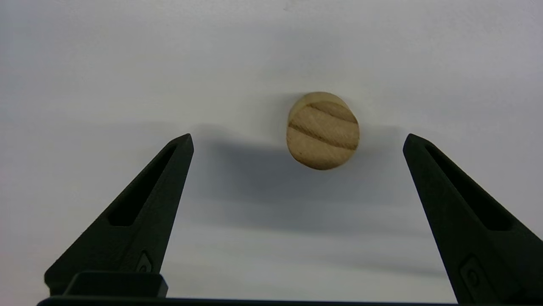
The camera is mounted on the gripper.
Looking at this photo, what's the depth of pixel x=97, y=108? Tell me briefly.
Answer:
Roughly 6.2 in from the viewpoint.
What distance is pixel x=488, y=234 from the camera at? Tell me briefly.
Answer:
Roughly 2.9 in.
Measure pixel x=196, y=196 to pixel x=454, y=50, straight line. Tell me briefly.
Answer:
Roughly 6.3 in in a straight line.
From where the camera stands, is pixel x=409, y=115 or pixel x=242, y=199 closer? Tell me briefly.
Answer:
Should be pixel x=409, y=115.
